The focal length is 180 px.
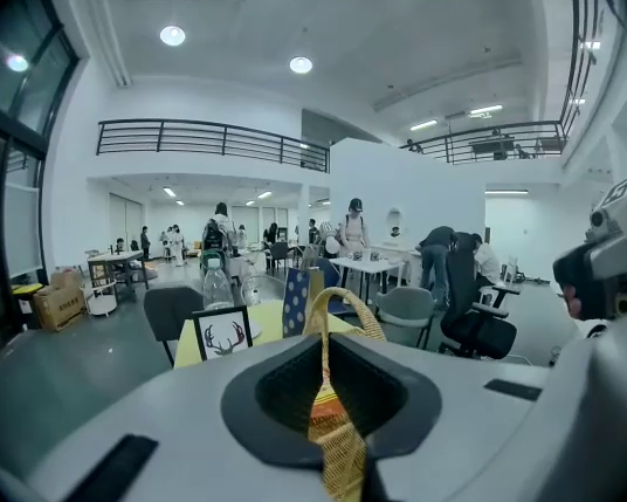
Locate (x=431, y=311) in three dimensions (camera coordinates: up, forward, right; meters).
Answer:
(-0.450, 1.113, 0.860)

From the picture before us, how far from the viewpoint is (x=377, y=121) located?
5.903 meters

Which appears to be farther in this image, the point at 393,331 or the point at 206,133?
the point at 206,133

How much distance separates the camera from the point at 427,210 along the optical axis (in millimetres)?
2923

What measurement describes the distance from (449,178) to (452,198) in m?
0.364

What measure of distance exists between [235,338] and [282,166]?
4.604m

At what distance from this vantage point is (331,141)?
18.831 ft

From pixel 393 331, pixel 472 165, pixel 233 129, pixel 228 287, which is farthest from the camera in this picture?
pixel 233 129

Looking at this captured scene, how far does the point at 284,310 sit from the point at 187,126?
15.609ft

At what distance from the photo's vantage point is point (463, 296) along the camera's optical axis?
1102 millimetres

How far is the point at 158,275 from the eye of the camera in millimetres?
4070

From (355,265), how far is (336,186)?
3.634m

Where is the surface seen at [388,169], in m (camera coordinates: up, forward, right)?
(1.783, 3.449, 1.625)

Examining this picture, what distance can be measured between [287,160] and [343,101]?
3.091 meters

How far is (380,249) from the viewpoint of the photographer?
11.557 ft

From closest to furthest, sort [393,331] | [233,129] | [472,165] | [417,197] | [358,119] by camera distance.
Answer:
[393,331] < [472,165] < [417,197] < [233,129] < [358,119]

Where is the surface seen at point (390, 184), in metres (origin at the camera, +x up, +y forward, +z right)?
(1.444, 3.490, 1.643)

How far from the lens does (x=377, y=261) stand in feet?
6.638

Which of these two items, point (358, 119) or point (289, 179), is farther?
point (358, 119)

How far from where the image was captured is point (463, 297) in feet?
3.609

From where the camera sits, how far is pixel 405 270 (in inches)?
123.77

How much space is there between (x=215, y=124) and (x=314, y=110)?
3007mm

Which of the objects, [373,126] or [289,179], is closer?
[289,179]
